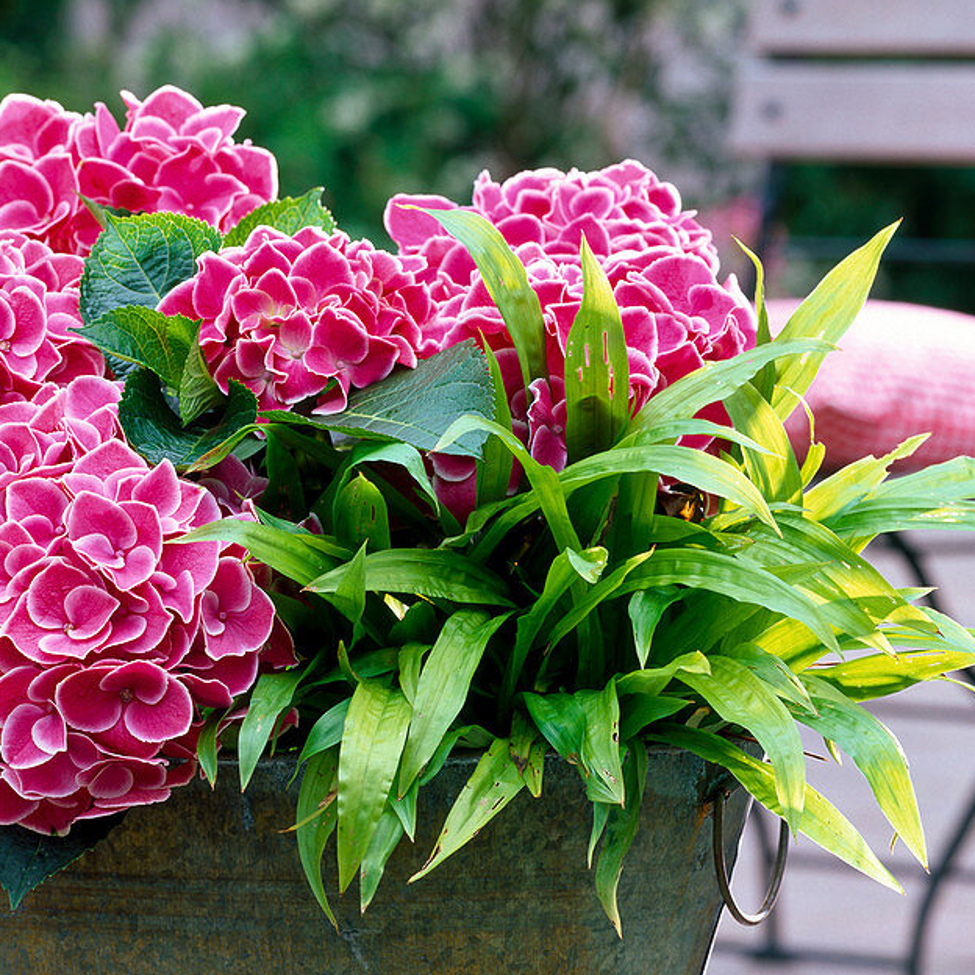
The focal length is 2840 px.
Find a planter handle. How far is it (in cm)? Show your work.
Pixel: (725, 869)
Endpoints: (721, 796), (763, 919)
Apparent span = sqrt((763 - 721)^2 + (919 - 796)^2) = 130 px
Physical span ≈ 5.4 cm
Distance = focal length * physical span / apparent span = 2840 * 5.4 / 130 = 118.0 cm
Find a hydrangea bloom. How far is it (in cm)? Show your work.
Pixel: (63, 622)
Endpoints: (19, 822), (111, 385)
Apparent span = sqrt((111 - 19)^2 + (822 - 385)^2) = 447 px
Physical span ≈ 17.2 cm
Distance = focal length * physical span / apparent span = 2840 * 17.2 / 447 = 109.3 cm
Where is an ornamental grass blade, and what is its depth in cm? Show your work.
Pixel: (764, 792)
Endpoints: (661, 725), (900, 883)
Apparent span = sqrt((900 - 661)^2 + (883 - 725)^2) = 287 px
Physical span ≈ 11.3 cm
Distance = focal length * physical span / apparent span = 2840 * 11.3 / 287 = 111.8 cm
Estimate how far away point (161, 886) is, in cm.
114.3
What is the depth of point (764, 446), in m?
1.164
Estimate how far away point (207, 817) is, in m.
1.132
